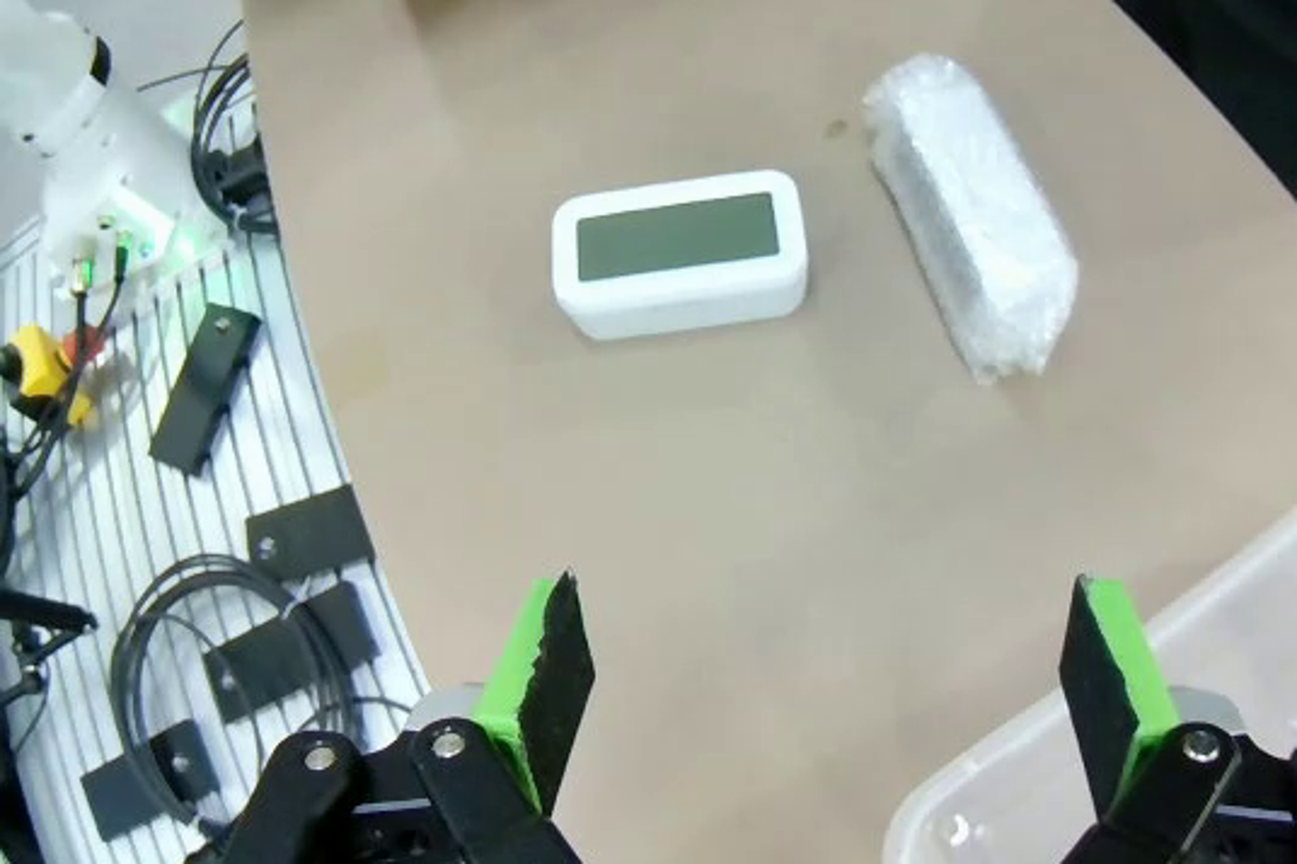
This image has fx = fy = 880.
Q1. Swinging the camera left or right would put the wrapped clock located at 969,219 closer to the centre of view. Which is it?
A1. right

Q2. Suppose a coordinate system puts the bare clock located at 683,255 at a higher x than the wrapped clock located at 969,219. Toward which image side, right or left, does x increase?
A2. left

